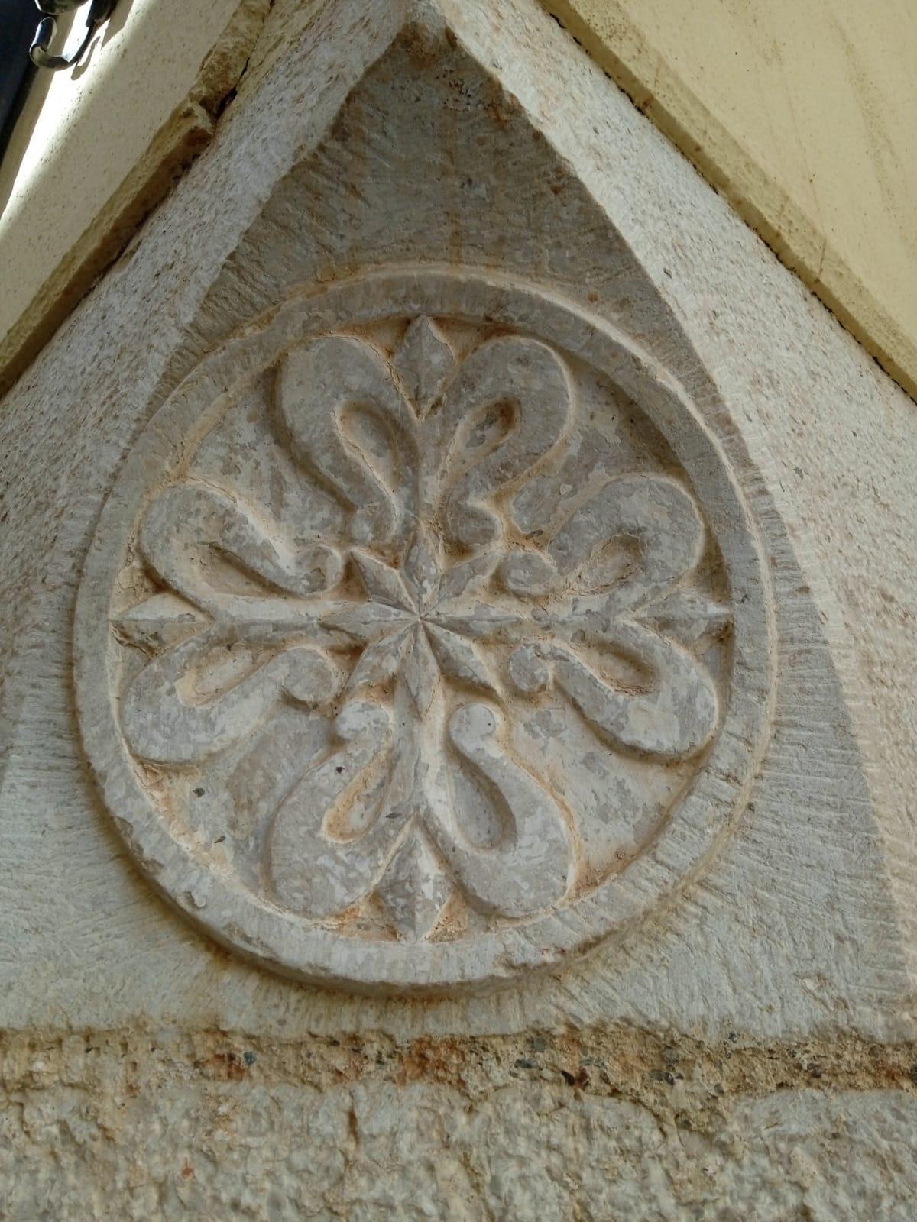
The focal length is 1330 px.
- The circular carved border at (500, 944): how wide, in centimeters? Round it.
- About 38 centimeters
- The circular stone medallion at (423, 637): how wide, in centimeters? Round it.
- About 40 centimeters
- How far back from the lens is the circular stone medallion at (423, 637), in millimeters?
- About 734 millimeters
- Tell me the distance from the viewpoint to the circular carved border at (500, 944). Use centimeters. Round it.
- About 66 centimeters
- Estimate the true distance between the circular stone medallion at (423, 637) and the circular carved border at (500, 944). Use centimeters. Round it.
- About 17 centimeters
